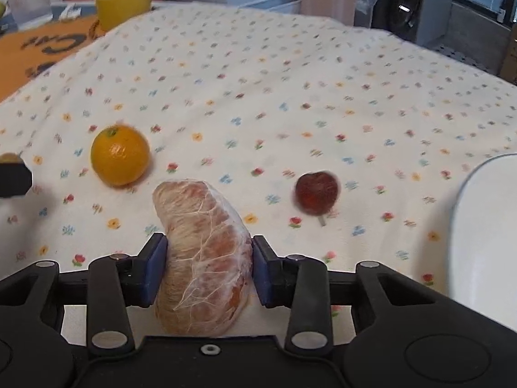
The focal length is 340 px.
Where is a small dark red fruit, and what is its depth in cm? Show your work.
Position in the image: (316, 191)
Opposite edges: (305, 213), (326, 171)
Span in pixels = sqrt((326 - 305)^2 + (213 - 171)^2) = 47 px
Actual span ≈ 2.7 cm
Depth = focal length * actual span / span in pixels = 340 * 2.7 / 47 = 19.5 cm
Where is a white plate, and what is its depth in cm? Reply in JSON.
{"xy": [497, 224], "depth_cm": 15.1}
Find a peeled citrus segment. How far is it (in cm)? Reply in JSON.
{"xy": [200, 219], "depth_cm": 14.2}
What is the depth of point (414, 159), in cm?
21.7
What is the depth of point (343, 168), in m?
0.215
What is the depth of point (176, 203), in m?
0.153
